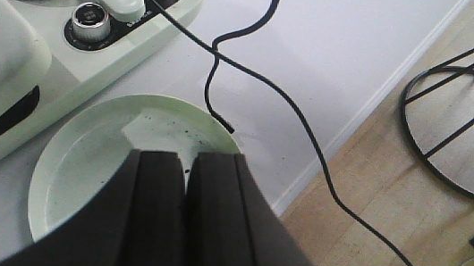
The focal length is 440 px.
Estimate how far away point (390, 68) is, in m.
0.49
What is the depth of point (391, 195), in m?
1.22
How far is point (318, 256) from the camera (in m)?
1.12
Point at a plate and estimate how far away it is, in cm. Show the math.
Location: (87, 151)
Endpoints: (30, 187), (205, 112)
Size in pixels = √((205 - 30)² + (187 - 112)²) = 190 px
Real size ≈ 16.7 cm
Distance from the camera = focal length · real size / size in pixels = 440 · 16.7 / 190 = 38.7 cm
